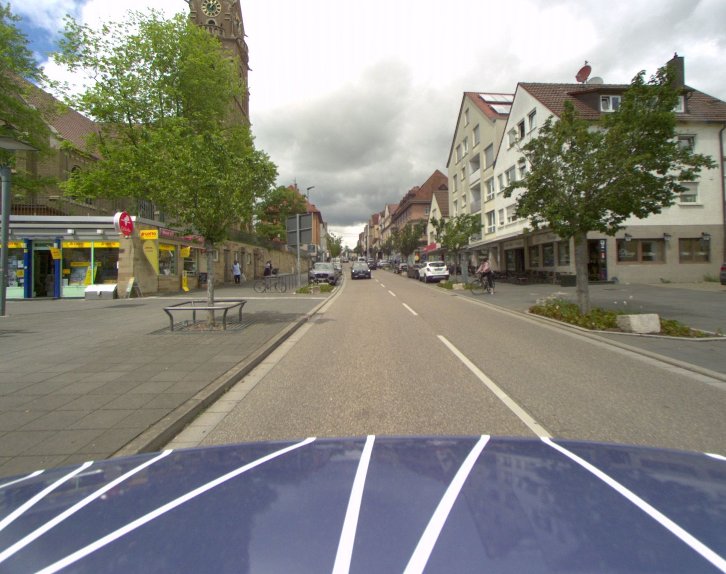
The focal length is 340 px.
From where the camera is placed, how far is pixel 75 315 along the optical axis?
36.9 ft

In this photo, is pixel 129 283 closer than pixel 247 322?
No

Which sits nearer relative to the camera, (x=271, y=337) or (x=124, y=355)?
(x=124, y=355)

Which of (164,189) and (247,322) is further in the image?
(247,322)

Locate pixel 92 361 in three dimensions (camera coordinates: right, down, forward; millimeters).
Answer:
(-4441, 1212, 5787)

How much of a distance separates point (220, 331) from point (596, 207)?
966 cm

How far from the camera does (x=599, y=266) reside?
18421 millimetres

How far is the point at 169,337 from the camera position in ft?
24.8

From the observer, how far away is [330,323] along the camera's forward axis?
32.0ft

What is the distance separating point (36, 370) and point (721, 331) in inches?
504

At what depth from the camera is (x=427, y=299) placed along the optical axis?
15.3 metres

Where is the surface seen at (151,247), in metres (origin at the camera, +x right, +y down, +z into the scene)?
(-9.82, -1.88, 15.93)

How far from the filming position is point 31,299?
1528cm

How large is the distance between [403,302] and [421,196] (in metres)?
40.5

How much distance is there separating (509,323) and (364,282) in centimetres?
1884

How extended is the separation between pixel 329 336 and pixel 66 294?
46.9ft

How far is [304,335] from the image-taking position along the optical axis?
8.37 meters

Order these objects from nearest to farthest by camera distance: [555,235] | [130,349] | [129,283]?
[130,349]
[555,235]
[129,283]

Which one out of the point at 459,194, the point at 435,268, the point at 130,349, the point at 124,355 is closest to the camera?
the point at 124,355

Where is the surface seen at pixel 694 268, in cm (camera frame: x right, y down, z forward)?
(1783, -99, 1763)

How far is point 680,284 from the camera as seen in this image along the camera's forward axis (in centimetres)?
1724

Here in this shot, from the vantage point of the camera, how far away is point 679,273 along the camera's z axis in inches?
691

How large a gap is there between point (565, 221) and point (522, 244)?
1602 centimetres
